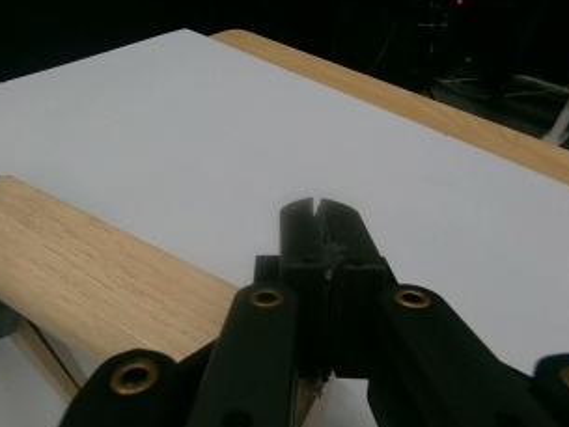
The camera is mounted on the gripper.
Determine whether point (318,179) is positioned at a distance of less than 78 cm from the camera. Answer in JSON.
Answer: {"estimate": true}
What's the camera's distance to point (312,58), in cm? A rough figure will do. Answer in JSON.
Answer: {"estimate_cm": 56}
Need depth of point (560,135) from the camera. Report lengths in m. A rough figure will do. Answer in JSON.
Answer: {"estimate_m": 1.51}
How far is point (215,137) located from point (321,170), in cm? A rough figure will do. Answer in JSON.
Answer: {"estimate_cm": 11}
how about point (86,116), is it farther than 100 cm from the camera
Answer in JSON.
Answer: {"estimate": false}
